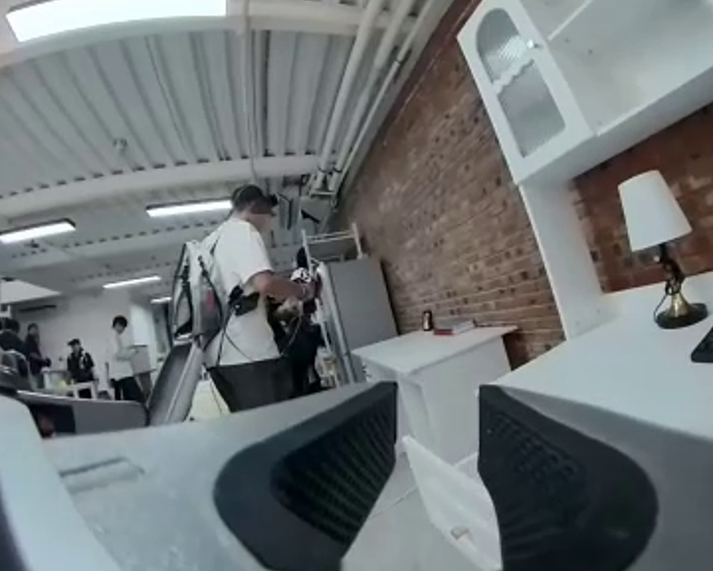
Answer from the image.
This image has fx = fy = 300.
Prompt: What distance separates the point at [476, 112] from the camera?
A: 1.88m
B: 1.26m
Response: B

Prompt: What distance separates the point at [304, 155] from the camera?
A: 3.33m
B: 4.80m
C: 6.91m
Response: A

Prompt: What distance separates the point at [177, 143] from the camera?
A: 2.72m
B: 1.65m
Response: A

